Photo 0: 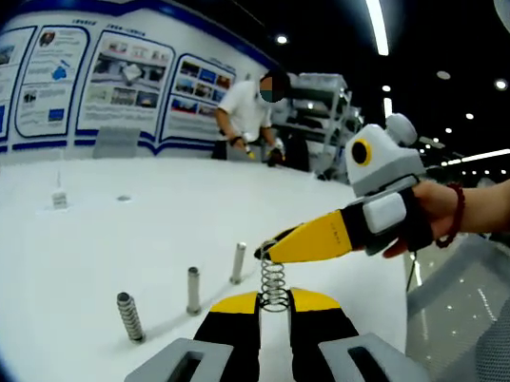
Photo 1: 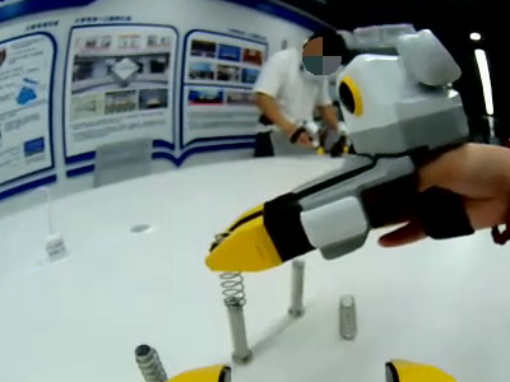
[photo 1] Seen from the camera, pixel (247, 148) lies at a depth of 2.87 meters.
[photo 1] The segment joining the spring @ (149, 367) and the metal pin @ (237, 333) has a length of 0.07 meters.
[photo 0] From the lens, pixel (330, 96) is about 2.29 meters away.
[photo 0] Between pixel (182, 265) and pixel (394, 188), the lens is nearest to pixel (394, 188).
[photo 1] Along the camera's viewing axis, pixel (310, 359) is 0.18 meters out.
